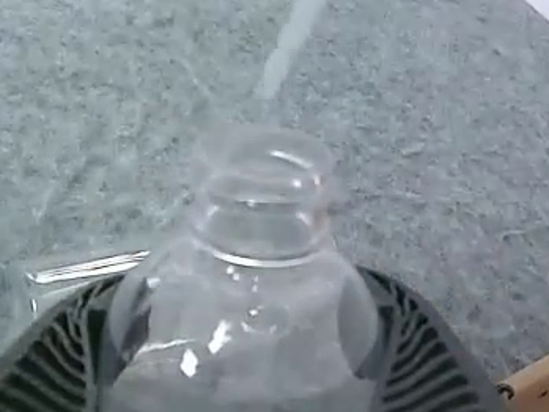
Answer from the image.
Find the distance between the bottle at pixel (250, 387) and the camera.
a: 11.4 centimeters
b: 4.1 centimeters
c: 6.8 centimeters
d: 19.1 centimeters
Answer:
a
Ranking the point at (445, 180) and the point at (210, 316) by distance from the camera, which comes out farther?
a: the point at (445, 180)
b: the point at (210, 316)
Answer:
a
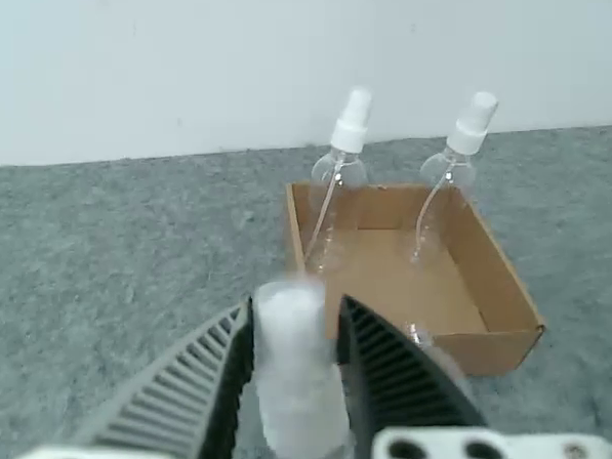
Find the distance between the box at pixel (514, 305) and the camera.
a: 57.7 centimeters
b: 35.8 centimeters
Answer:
b
